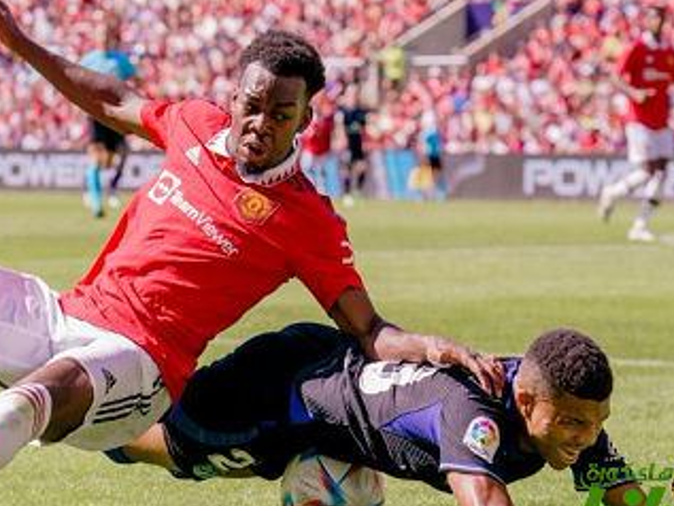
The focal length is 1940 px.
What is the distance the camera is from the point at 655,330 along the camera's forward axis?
47.7ft

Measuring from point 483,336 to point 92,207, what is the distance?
706 inches

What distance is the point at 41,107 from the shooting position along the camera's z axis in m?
46.4

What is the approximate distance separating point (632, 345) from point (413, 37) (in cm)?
3070

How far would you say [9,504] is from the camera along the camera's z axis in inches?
291

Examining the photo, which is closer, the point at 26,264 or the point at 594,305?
the point at 594,305

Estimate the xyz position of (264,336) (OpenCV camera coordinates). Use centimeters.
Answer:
(-26, 30, 695)

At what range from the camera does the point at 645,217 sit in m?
25.1

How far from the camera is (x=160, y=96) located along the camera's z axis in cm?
4674

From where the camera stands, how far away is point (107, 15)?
28461 millimetres

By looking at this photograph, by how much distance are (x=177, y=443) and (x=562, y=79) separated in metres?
34.0

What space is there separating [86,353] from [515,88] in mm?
35022

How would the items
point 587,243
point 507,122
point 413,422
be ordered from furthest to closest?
point 507,122 → point 587,243 → point 413,422

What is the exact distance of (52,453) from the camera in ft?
28.8

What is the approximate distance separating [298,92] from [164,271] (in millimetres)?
770

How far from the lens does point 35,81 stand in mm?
47234

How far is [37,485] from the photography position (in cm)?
786

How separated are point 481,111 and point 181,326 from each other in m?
34.6

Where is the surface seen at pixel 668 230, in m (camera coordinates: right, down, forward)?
(4.66, -0.32, 27.60)

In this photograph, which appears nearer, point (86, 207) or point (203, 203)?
point (203, 203)

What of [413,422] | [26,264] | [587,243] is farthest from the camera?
[587,243]

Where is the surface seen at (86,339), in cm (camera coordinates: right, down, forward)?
(-85, 29, 654)

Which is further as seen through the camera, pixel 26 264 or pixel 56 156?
pixel 56 156
